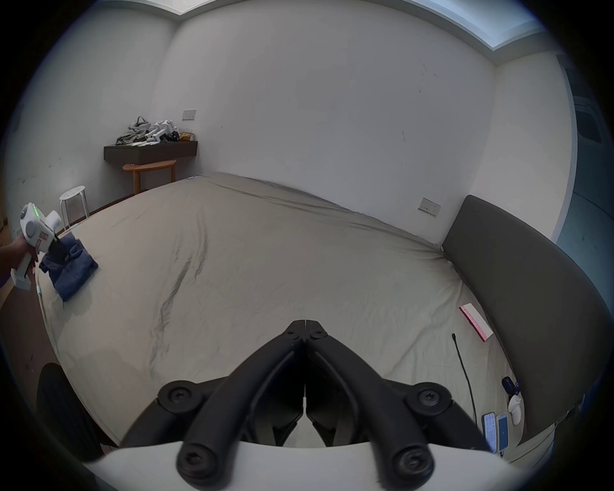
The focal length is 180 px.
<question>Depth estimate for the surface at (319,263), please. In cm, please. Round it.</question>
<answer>Approx. 63 cm</answer>
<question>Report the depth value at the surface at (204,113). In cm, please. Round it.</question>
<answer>Approx. 113 cm</answer>
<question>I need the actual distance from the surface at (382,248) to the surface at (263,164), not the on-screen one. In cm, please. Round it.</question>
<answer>Approx. 104 cm</answer>
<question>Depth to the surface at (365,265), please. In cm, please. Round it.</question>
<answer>Approx. 70 cm</answer>
